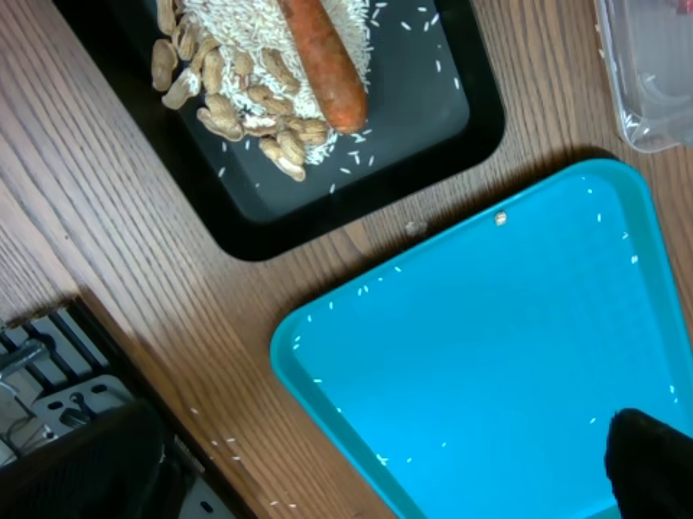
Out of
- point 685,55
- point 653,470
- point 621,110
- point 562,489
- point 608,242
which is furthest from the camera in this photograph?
point 562,489

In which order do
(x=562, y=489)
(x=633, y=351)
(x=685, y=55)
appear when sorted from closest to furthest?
1. (x=685, y=55)
2. (x=633, y=351)
3. (x=562, y=489)

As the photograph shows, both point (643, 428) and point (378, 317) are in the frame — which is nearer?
point (643, 428)

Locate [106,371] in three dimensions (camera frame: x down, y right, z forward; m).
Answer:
(0.078, -0.167, 0.340)

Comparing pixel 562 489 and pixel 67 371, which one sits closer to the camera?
pixel 67 371

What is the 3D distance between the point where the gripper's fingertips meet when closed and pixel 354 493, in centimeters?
40.5

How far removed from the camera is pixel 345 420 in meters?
0.407

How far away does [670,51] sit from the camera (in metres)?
0.237

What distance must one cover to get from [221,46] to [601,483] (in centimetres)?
52.4

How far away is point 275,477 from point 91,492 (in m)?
0.394

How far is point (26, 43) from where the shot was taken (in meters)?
0.272

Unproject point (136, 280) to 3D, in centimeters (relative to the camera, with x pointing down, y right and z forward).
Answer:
(1.5, -14.5, 33.9)

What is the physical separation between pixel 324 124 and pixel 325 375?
0.200 m

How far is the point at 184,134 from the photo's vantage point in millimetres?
290

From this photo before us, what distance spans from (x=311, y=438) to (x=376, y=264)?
0.589 ft

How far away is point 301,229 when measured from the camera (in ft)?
1.022

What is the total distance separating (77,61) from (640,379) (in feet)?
1.606

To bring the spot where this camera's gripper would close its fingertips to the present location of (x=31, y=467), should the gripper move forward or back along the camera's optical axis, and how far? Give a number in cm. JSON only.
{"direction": "back", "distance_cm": 2.6}

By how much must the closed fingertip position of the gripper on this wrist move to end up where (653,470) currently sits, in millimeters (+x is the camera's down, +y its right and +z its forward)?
(2, 46, -19)

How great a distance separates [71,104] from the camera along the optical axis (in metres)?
0.287

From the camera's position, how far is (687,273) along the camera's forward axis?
0.357 metres

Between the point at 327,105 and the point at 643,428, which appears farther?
the point at 327,105

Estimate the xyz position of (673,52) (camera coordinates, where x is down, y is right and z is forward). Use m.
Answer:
(-0.111, 0.175, 0.236)

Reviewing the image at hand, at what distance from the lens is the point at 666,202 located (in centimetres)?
32.9

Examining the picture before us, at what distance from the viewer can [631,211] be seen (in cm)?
32.4

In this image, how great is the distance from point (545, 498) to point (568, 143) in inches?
14.51

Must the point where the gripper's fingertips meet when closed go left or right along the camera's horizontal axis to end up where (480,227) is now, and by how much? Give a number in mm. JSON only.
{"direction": "right", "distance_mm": 89}
